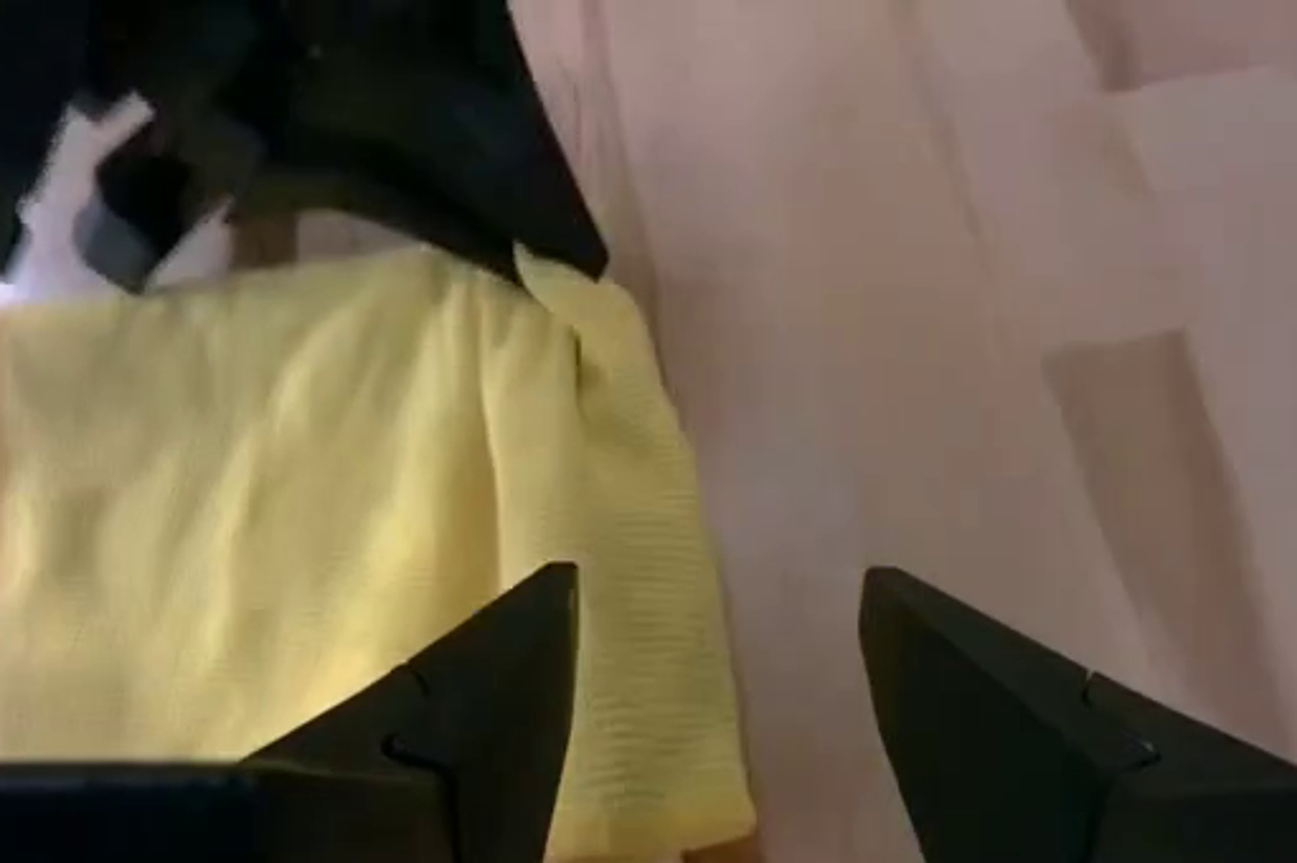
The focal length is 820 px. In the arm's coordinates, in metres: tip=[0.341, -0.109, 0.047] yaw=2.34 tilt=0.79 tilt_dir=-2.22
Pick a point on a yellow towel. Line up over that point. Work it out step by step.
Yellow towel: at (229, 587)
Going straight down, the gripper lands at: (761, 686)
Gap right in the image ≈ -0.116 m
Gap up in the image ≈ 0.022 m
Image right, in the arm's axes = (cos(yaw), sin(yaw)) = (cos(2.34), sin(2.34)) = (-0.696, 0.718)
Image up, in the arm's axes = (-sin(yaw), cos(yaw)) = (-0.718, -0.696)
Move = gap right × image right + gap up × image up = -0.116 × (-0.696, 0.718) + 0.022 × (-0.718, -0.696) = (0.065, -0.099) m
Goal = tip + move = (0.341, -0.109) + (0.065, -0.099) = (0.406, -0.208) m
Distance to move = √(0.065² + (-0.099)²) = 0.118 m
Lined up before the move (within 0.02 m)? 0.118 ≥ 0.02, so no
